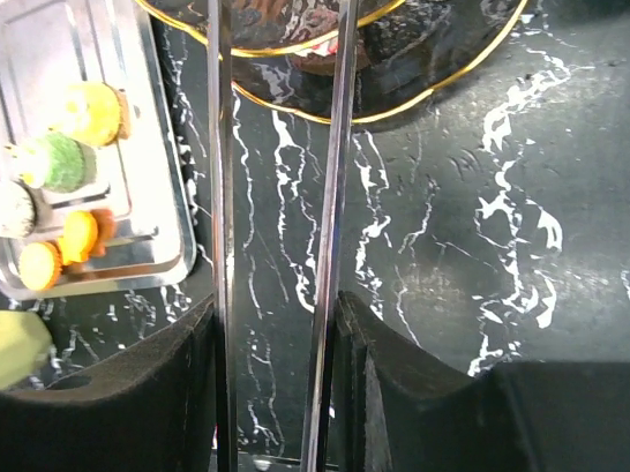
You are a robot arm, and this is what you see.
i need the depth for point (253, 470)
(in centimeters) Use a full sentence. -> The distance between the lens and point (253, 470) is 41.0 cm.
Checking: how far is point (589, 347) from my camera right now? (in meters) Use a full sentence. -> Point (589, 347) lies at roughly 0.301 m from the camera.
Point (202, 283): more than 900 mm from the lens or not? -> no
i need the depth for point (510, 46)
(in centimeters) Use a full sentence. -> Measured from the camera, point (510, 46) is 28.9 cm away.
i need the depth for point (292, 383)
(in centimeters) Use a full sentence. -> From where the picture was taken, point (292, 383) is about 37.9 cm away.
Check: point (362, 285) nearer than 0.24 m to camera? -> no
